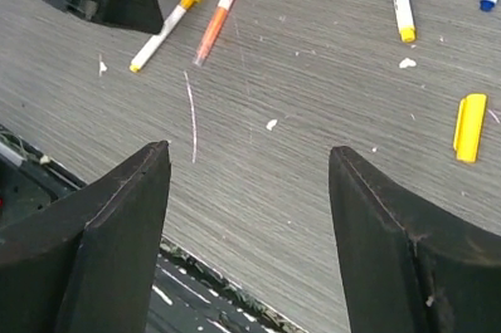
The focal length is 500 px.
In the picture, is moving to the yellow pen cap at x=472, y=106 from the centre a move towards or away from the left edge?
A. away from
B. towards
A
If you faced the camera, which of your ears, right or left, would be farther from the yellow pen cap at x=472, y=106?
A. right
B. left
A
